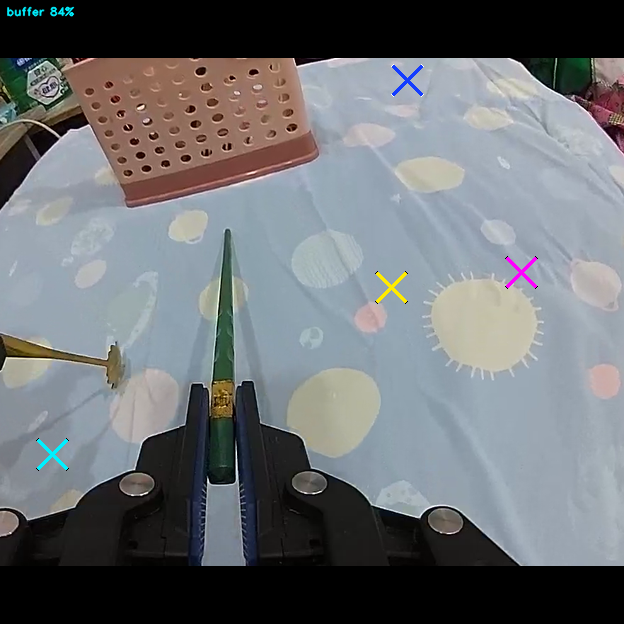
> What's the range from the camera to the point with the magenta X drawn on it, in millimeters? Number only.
241
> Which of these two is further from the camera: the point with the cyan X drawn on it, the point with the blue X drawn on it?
point with the blue X drawn on it
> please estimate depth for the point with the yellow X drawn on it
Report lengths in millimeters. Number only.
253
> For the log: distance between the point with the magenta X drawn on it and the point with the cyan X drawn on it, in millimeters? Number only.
297
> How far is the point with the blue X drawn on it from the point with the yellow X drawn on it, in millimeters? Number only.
319
